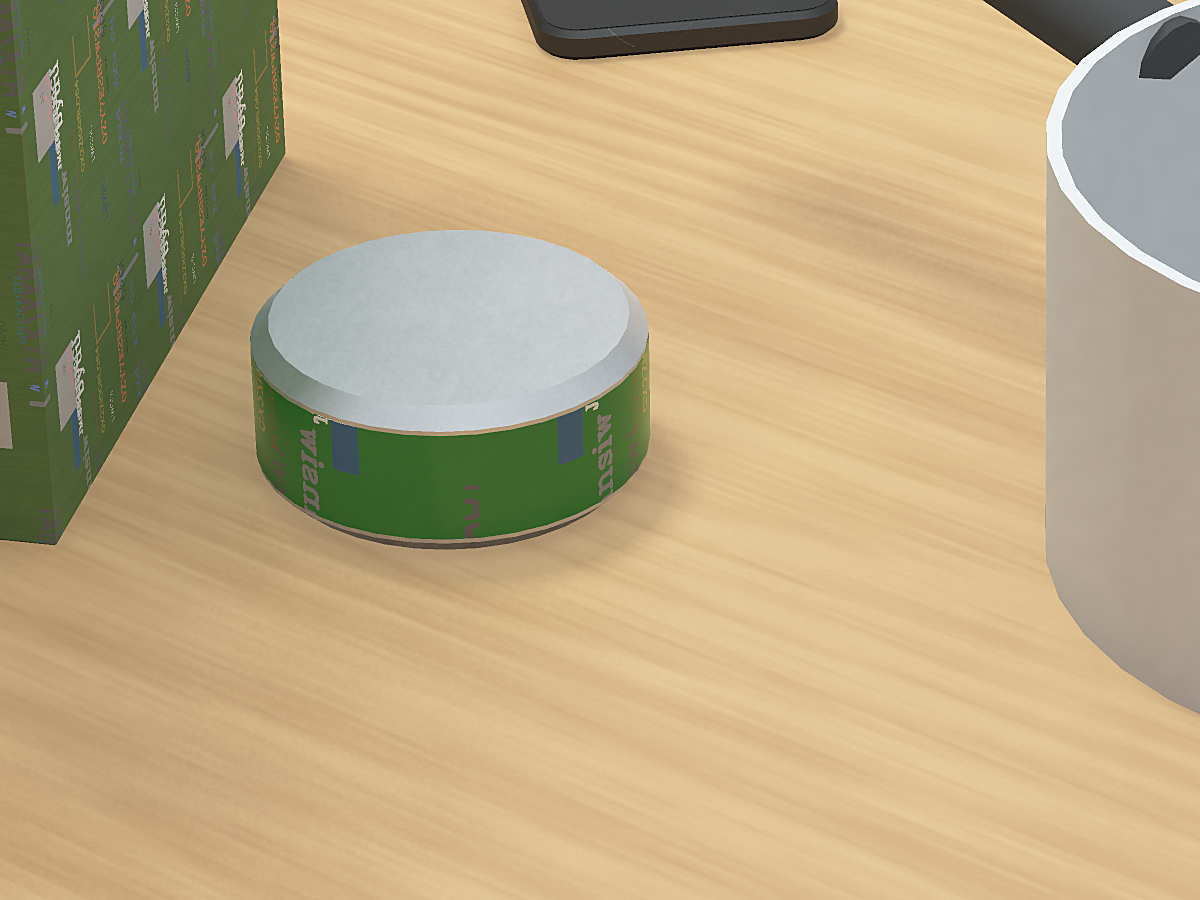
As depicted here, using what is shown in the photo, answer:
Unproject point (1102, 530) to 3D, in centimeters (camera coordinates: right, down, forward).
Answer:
(10.0, 1.6, 98.2)

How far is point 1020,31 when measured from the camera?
1.244 meters

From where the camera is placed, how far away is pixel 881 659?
995 mm

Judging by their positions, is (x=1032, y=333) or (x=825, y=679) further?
(x=1032, y=333)

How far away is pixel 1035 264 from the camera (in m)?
1.138

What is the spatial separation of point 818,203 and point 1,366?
0.765 feet

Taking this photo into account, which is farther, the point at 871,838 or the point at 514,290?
the point at 514,290

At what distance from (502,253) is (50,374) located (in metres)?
0.109

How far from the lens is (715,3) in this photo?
124.2cm

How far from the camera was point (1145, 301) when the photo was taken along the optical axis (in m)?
0.942

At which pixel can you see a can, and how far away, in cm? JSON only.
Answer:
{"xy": [451, 389], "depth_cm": 102.2}

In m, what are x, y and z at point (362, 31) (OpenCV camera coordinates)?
(-0.060, -0.106, 1.250)

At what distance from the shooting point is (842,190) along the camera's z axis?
1.171 metres

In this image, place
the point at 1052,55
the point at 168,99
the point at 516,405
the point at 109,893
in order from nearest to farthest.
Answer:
the point at 109,893 < the point at 516,405 < the point at 168,99 < the point at 1052,55

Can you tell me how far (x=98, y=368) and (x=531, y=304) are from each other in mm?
94

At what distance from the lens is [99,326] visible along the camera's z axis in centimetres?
105.3

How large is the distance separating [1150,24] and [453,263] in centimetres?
16.0

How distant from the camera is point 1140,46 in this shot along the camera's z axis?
3.373ft
